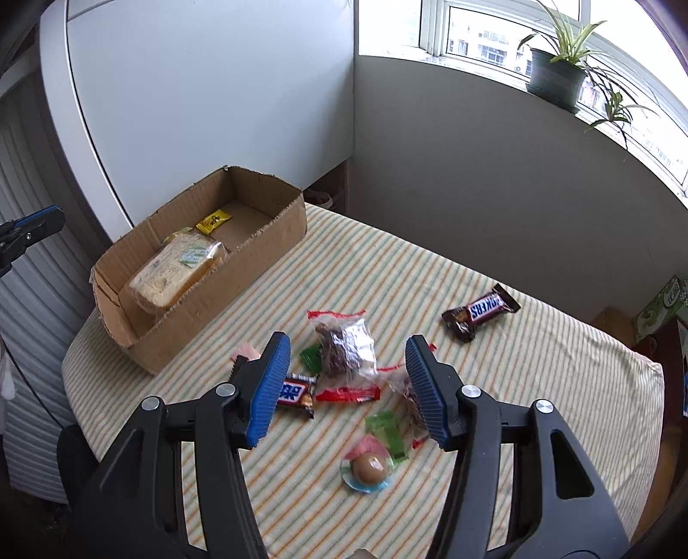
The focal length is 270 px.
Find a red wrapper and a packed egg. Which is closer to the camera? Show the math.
Red wrapper: at (348, 394), depth ≈ 20.0 cm
Packed egg: at (370, 470), depth ≈ 15.5 cm
Comparison: 15.5 < 20.0
Closer to the camera: packed egg
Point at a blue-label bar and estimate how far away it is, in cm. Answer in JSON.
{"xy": [295, 394], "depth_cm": 19.2}
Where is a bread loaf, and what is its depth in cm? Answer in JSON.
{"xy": [176, 269], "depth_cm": 24.5}
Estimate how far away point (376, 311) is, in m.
0.264
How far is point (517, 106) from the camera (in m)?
0.409
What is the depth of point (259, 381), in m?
0.081
